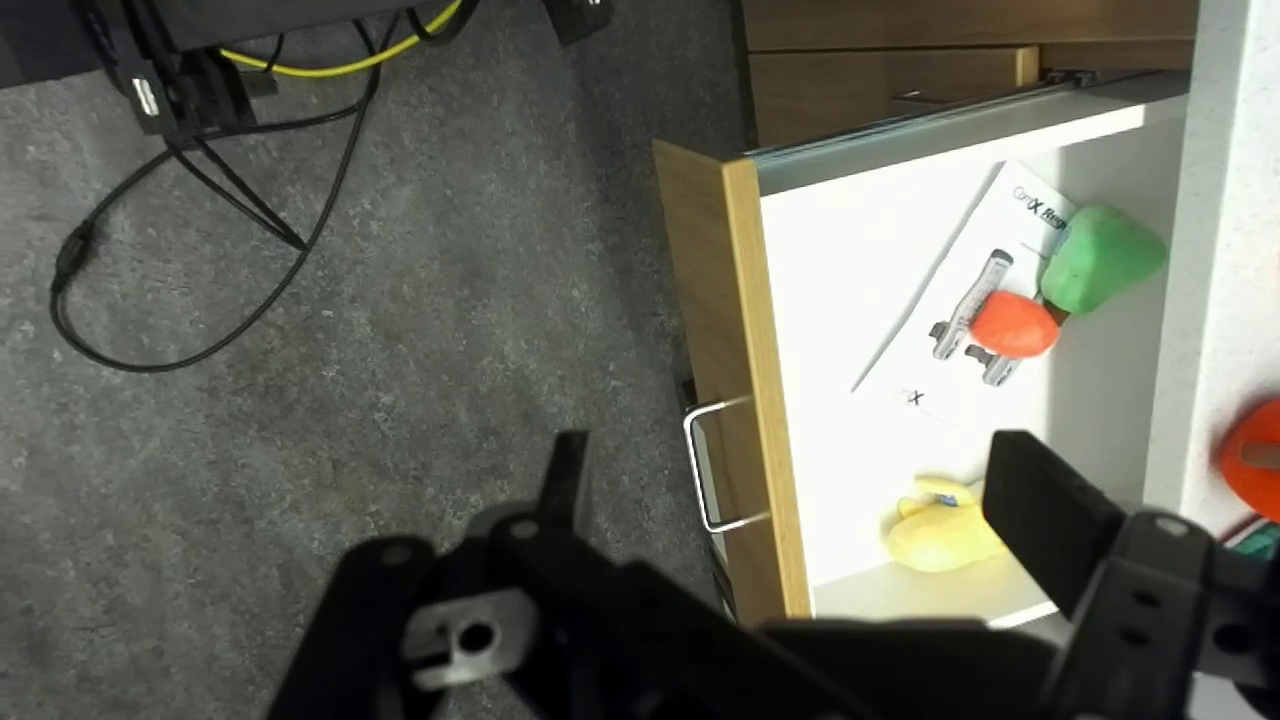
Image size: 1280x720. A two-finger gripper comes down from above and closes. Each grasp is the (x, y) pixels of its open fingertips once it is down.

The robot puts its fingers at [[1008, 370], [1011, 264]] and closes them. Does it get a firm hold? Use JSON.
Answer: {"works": true}

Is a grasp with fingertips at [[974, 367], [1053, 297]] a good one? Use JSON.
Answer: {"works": false, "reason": "blocked"}

